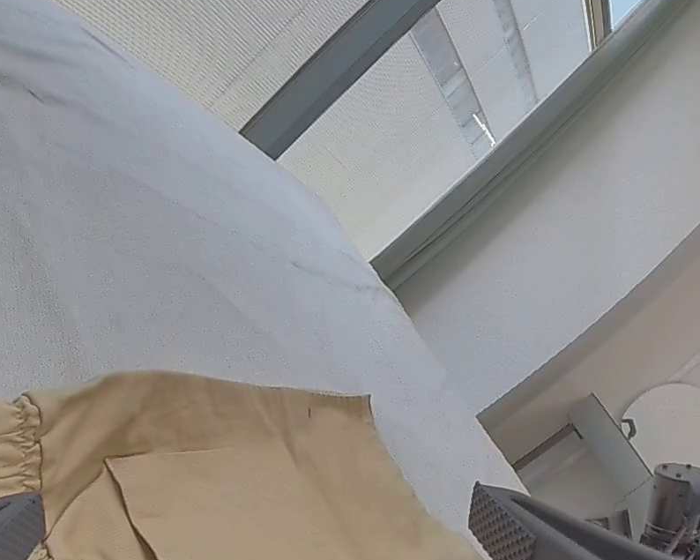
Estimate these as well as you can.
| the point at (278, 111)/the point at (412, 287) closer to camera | the point at (278, 111) |
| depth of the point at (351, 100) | 1.57 metres |
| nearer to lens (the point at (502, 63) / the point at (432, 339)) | the point at (502, 63) |
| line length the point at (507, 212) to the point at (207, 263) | 1.88 metres |
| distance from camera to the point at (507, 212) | 2.12 metres |
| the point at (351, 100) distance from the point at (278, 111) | 0.28 metres |
